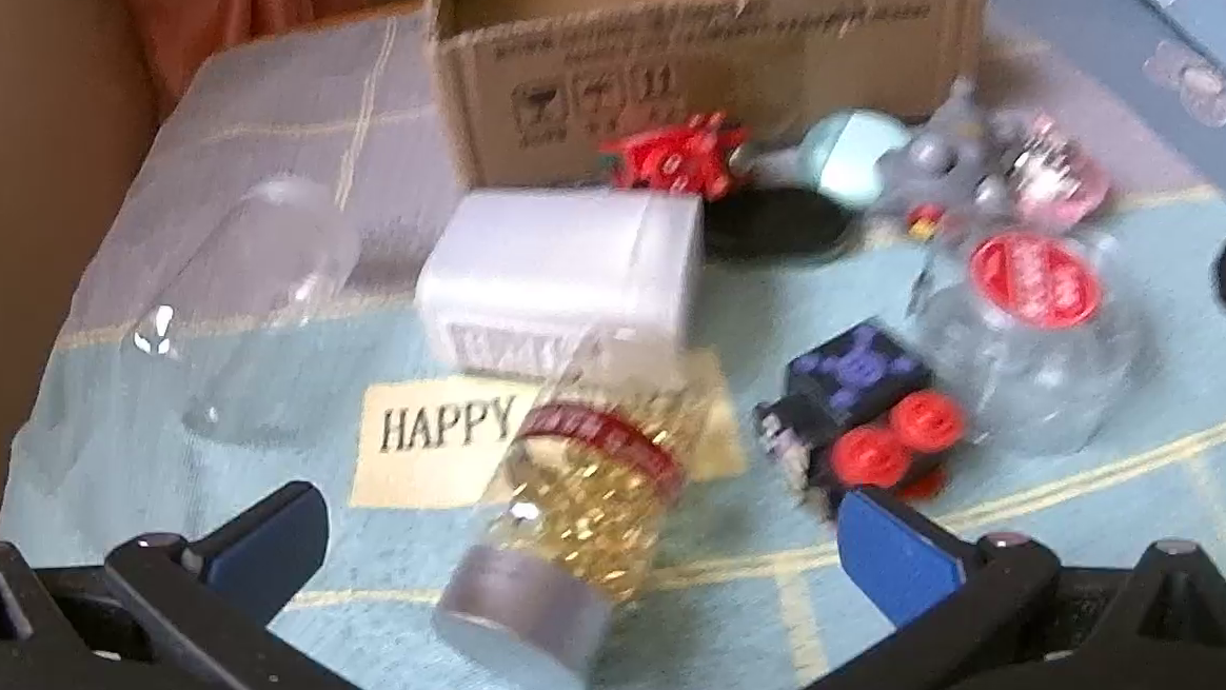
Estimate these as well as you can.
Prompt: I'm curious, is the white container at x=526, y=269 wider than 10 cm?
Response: No.

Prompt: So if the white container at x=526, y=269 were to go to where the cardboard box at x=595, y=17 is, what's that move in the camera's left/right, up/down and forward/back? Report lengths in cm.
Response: Right by 2.2 cm; up by 9.9 cm; forward by 4.6 cm.

